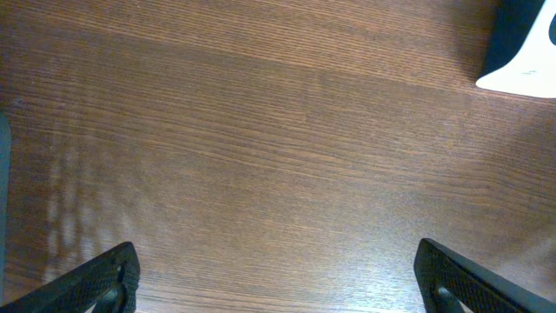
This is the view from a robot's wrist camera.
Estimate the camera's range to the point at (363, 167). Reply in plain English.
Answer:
Estimated at 284 millimeters.
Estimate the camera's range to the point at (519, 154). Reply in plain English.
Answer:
It's roughly 281 millimeters from the lens.
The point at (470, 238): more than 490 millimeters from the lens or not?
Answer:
no
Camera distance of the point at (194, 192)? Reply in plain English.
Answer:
It's roughly 289 millimeters from the lens.
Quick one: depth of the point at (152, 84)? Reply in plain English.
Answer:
About 279 millimeters from the camera.
